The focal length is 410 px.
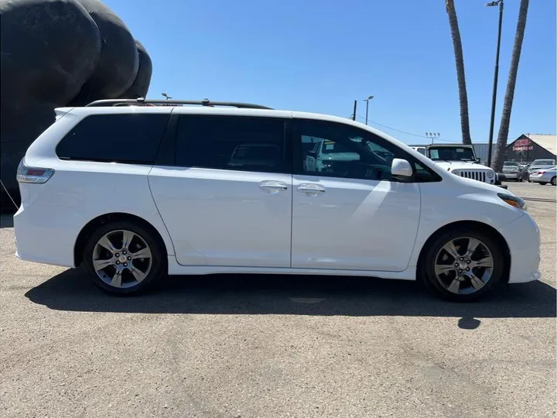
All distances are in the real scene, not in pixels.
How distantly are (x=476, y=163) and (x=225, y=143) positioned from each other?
10.1 meters

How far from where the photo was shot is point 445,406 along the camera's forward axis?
8.11 ft

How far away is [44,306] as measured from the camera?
12.7 feet

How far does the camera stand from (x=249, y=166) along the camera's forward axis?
4.01 metres

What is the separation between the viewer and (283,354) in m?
3.03

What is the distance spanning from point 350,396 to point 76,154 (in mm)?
3378

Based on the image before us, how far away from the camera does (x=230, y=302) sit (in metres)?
4.01

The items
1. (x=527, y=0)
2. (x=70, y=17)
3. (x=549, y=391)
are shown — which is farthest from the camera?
(x=527, y=0)

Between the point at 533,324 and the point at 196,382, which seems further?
the point at 533,324

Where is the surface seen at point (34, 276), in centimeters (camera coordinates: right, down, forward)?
(-282, 78, 471)

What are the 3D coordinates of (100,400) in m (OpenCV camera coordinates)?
(-1.08, 1.16, 2.47)

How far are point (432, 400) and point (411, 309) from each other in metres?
1.44

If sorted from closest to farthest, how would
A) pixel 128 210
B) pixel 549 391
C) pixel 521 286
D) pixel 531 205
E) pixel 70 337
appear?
pixel 549 391 < pixel 70 337 < pixel 128 210 < pixel 521 286 < pixel 531 205

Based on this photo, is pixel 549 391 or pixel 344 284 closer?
pixel 549 391

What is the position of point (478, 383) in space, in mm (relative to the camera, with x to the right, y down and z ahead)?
(1342, 1171, 2734)

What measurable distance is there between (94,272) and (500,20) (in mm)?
18453

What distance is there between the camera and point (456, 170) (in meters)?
9.42

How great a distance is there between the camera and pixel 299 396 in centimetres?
254

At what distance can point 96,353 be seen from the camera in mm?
3008

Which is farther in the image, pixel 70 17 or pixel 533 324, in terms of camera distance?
pixel 70 17

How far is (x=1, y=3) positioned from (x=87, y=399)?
6007mm

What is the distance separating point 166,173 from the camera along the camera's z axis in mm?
3975

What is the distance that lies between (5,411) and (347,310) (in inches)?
106
